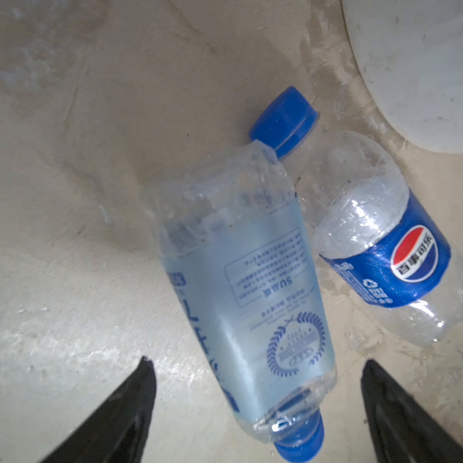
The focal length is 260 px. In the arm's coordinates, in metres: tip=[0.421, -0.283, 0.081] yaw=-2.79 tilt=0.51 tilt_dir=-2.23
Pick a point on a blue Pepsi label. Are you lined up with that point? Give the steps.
Blue Pepsi label: pixel (392, 274)
Spot straight below the gripper: (249, 363)
Gap right in the picture ≈ 0.073 m
Gap up in the picture ≈ 0.022 m
Picture right, in the arm's axes = (cos(yaw), sin(yaw)) = (cos(-2.79), sin(-2.79)) = (-0.939, -0.344)
Picture up, in the arm's axes = (-sin(yaw), cos(yaw)) = (0.344, -0.939)
Move = gap right * picture right + gap up * picture up = 0.073 * (-0.939, -0.344) + 0.022 * (0.344, -0.939) = (-0.061, -0.046) m
New position = tip + move = (0.421, -0.283) + (-0.061, -0.046) = (0.360, -0.329) m
Distance to move = sqrt((-0.061)^2 + (-0.046)^2) = 0.076 m
Lined up (within 0.02 m)? 0.076 >= 0.02, so no
